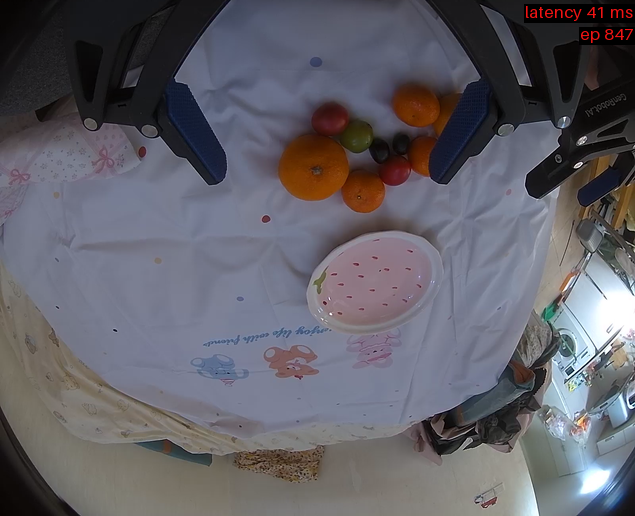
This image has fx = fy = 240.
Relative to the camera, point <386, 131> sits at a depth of 21 centimeters.
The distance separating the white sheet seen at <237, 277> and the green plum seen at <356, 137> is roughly 23 centimeters.
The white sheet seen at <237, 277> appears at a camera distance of 31 centimeters.
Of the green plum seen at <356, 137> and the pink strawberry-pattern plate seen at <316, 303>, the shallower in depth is the green plum.
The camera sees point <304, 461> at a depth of 115 centimeters.
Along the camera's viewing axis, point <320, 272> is 31 centimeters out.
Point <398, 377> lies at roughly 54 centimeters from the camera.
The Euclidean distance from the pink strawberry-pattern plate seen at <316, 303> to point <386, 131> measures 24 centimeters.
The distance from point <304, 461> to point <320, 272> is 159 centimeters.
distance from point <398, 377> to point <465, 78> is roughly 62 centimeters
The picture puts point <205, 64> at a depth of 14 centimeters.
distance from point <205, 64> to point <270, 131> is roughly 9 centimeters
